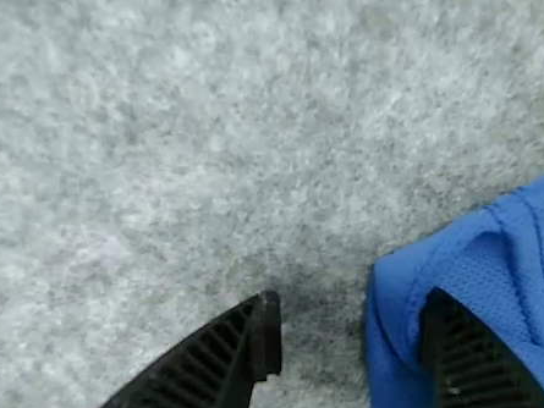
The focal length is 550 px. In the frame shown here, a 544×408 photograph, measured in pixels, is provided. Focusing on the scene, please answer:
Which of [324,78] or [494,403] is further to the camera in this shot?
[324,78]

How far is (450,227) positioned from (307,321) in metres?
0.039

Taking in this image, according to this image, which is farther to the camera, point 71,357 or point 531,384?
point 71,357

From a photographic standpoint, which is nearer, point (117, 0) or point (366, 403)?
point (117, 0)

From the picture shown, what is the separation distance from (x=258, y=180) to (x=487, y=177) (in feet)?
0.160

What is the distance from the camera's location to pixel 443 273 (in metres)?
0.119

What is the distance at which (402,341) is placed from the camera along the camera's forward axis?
11.6 cm

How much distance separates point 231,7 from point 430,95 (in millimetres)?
43

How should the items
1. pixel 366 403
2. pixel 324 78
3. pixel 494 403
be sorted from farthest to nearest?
pixel 366 403, pixel 324 78, pixel 494 403

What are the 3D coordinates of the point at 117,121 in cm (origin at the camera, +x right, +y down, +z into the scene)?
(-3.0, -1.6, 11.3)

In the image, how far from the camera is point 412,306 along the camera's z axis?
113mm

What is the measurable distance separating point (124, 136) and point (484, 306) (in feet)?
0.278

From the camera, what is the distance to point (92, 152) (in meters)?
0.115

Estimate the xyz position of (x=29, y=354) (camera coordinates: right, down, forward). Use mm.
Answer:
(-56, 35, 131)

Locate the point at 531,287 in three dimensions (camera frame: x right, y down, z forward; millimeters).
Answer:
(56, 18, 117)

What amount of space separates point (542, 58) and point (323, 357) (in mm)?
81

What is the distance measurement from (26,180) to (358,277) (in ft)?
0.241

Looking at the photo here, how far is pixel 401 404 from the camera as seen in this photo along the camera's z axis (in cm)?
12.3

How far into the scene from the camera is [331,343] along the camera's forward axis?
13.1 centimetres

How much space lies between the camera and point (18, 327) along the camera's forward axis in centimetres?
12.9

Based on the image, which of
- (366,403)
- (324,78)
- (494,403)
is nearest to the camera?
(494,403)

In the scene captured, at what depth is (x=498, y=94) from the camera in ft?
0.367

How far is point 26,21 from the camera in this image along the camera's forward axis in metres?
0.106
